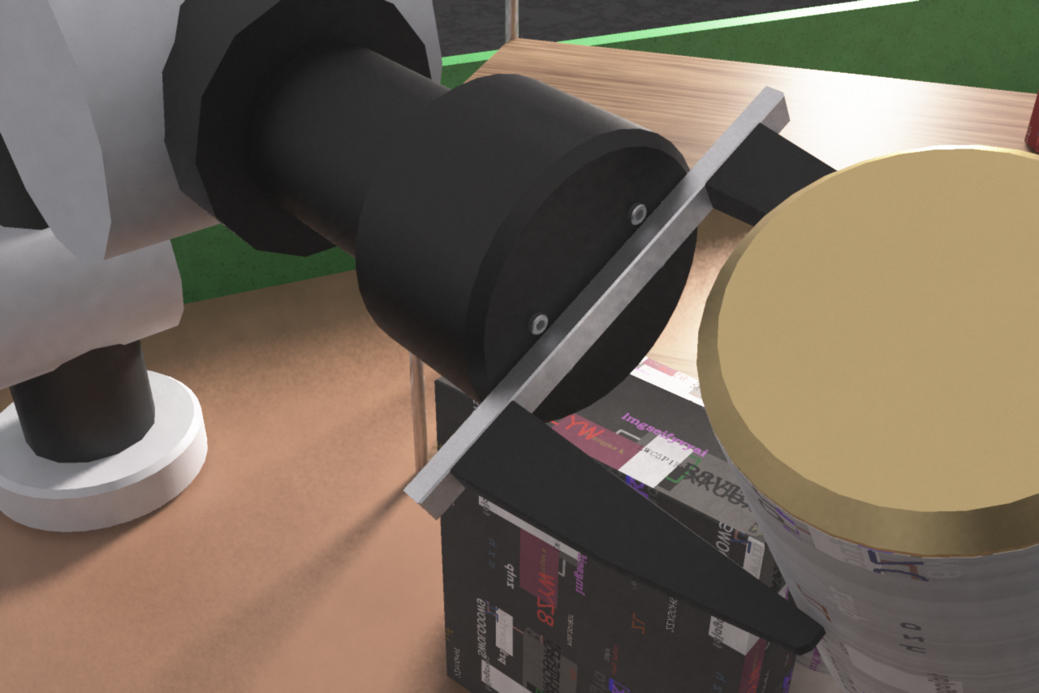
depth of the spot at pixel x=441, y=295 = 9 inches
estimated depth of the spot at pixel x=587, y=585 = 19 inches
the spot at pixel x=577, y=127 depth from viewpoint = 9 inches
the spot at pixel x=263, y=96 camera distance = 12 inches
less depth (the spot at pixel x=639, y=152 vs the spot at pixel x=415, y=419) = the spot at pixel x=639, y=152
